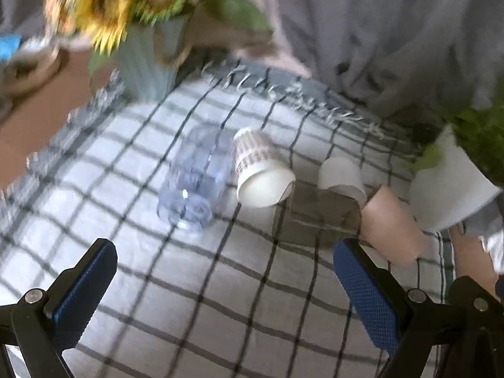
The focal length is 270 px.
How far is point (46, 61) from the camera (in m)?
0.461
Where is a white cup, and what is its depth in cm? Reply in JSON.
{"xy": [265, 178], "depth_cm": 30.1}
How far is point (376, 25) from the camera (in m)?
0.337
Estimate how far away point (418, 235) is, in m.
0.267
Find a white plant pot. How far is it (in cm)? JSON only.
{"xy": [446, 192], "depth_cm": 28.3}
